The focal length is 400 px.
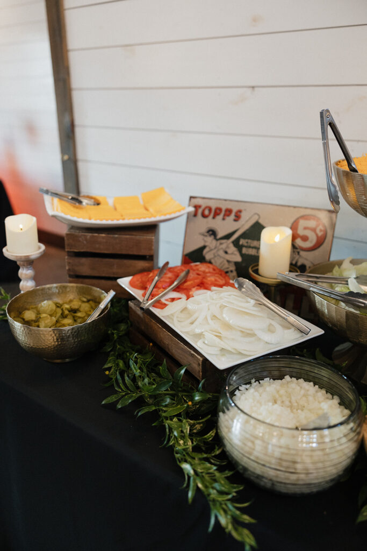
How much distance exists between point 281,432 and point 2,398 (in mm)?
568

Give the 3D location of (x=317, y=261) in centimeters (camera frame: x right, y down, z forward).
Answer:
(38, -4, 111)

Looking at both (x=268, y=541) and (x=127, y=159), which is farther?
(x=127, y=159)

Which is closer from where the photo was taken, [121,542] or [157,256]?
[121,542]

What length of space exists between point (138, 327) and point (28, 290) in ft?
0.87

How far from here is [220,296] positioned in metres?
0.82

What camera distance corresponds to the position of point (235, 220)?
1.20m

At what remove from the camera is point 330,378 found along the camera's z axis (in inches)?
24.2

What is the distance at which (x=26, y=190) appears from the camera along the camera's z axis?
223cm

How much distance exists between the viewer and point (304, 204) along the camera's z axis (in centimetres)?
131

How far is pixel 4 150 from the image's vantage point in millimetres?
2277

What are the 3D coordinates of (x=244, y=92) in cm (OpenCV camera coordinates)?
(20, -61, 132)

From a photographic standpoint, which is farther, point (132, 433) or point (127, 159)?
point (127, 159)

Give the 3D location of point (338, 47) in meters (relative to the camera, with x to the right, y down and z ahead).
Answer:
(0.44, -0.64, 1.11)

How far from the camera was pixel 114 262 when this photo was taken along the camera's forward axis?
1.11 metres

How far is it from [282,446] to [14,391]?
1.72 ft

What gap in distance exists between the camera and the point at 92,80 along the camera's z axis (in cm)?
167

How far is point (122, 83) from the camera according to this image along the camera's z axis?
1586 mm

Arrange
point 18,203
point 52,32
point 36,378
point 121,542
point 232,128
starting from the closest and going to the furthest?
point 121,542 → point 36,378 → point 232,128 → point 52,32 → point 18,203

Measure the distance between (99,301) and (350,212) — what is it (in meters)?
0.82

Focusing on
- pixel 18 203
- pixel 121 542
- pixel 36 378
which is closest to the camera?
pixel 121 542

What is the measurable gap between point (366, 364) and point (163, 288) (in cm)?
46

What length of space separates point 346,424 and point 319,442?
0.16 feet
